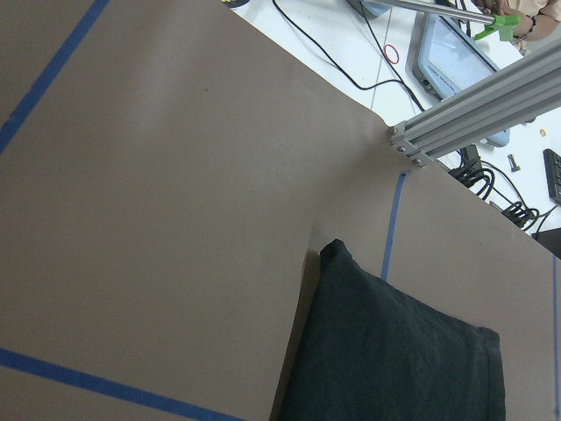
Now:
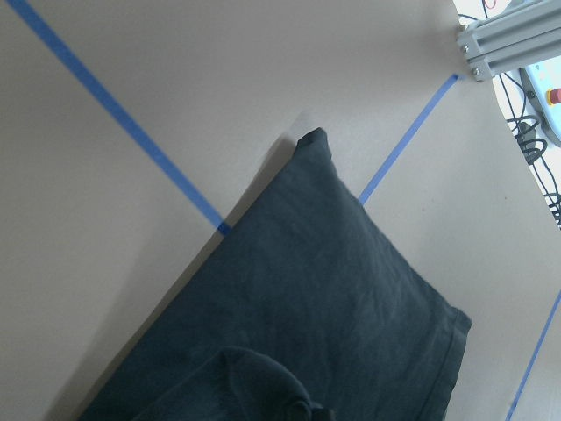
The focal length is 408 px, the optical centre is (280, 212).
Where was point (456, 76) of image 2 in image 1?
[403, 174]
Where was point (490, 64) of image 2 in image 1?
[427, 153]
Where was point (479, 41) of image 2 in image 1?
[412, 141]
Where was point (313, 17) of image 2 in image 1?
[279, 209]
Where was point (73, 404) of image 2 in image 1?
out of view
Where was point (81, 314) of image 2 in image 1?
out of view
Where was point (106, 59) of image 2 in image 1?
[142, 367]
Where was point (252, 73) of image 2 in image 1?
[254, 291]
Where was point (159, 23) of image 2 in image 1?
[168, 305]
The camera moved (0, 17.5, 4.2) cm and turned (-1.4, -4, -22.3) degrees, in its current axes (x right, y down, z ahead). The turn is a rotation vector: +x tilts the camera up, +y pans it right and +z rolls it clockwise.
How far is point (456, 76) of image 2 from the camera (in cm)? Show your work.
Same point in image 1: (403, 174)
Lens distortion: small
Without the rotation = (403, 174) rotated by (1.4, 4, 22.3) degrees = (442, 220)
Disparity in y = 220 - 76 = 144 px
Pixels from centre = 220 - 212 = 8 px
Depth = (focal length * move down - pixels from centre * move ahead) / disparity = (408 * 17.5 - 8 * 4.2) / 144 = (7140 - 33.6) / 144 = 7106.4 / 144 = 49.3 cm
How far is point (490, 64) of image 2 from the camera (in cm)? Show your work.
Same point in image 1: (427, 153)
Lens distortion: small
Without the rotation = (427, 153) rotated by (1.4, 4, 22.3) degrees = (474, 209)
Disparity in y = 209 - 64 = 145 px
Pixels from centre = 209 - 212 = -3 px
Depth = (focal length * move down - pixels from centre * move ahead) / disparity = (408 * 17.5 - (-3) * 4.2) / 145 = (7140 - (-12.6)) / 145 = 7152.6 / 145 = 49.3 cm
